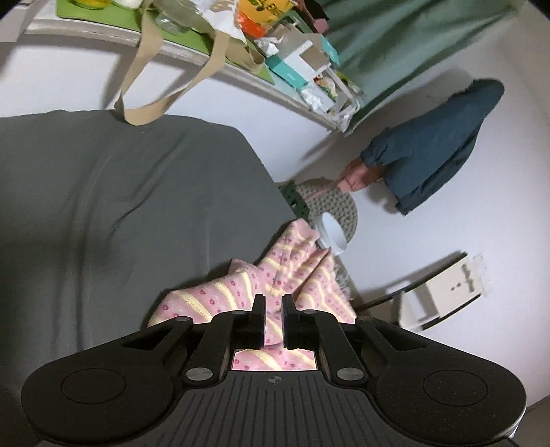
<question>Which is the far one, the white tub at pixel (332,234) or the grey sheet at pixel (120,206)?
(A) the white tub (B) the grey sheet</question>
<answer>(A)</answer>
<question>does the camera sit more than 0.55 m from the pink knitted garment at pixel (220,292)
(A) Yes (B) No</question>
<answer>(B)</answer>
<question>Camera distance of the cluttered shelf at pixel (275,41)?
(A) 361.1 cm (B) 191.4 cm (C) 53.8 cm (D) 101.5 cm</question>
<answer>(C)</answer>
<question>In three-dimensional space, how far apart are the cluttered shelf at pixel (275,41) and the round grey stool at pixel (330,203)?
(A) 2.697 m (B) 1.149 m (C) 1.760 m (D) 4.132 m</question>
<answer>(B)</answer>
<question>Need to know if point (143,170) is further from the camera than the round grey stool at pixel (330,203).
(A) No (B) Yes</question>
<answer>(A)</answer>
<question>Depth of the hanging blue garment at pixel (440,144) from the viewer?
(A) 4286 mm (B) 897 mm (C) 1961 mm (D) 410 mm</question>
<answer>(B)</answer>
